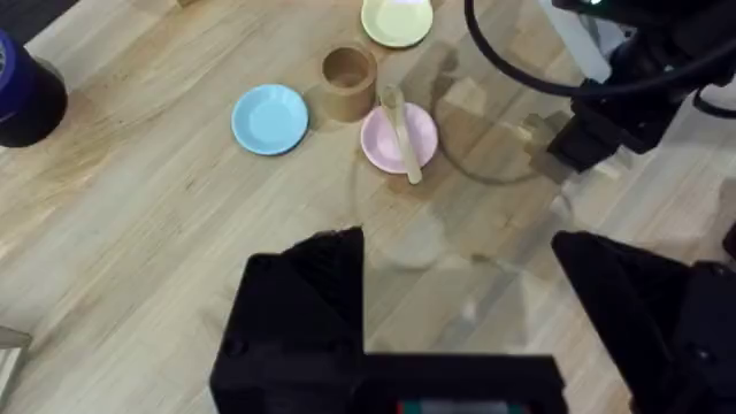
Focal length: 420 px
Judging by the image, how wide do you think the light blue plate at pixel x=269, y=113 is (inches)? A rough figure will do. 3 in wide.
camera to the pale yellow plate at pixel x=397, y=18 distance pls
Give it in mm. Its depth is about 471 mm.
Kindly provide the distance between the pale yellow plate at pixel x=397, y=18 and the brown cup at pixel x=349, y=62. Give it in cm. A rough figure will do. Close to 10 cm.
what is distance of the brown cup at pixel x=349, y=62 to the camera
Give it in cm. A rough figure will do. Roughly 42 cm.
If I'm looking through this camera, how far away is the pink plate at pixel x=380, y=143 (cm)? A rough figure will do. 44 cm from the camera.
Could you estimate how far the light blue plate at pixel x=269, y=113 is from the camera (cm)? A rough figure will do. Roughly 44 cm from the viewpoint.
